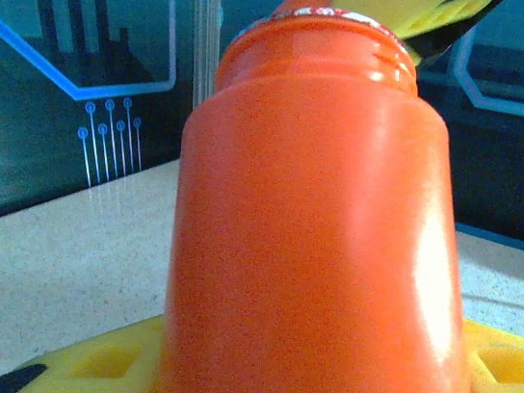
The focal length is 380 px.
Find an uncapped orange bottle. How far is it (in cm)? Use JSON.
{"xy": [314, 250], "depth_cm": 4.9}
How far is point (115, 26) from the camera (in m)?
0.61
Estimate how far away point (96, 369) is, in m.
0.07
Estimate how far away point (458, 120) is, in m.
0.64
